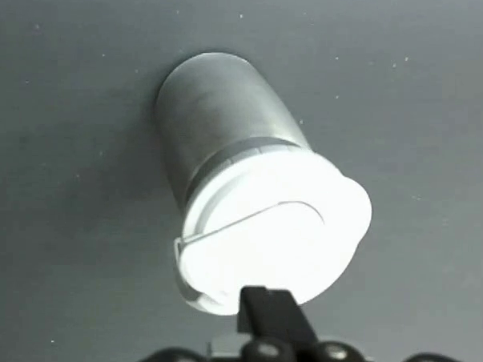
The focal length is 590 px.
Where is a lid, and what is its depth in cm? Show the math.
Pixel: (275, 225)
Opposite edges: (176, 241), (371, 210)
Apparent span = sqrt((371 - 176)**2 + (241 - 210)**2) = 197 px
Actual span ~ 9.8 cm
Distance from the camera = focal length * actual span / apparent span = 590 * 9.8 / 197 = 29.4 cm
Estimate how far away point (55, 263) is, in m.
0.56
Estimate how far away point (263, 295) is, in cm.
16.2
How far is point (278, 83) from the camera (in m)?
0.49
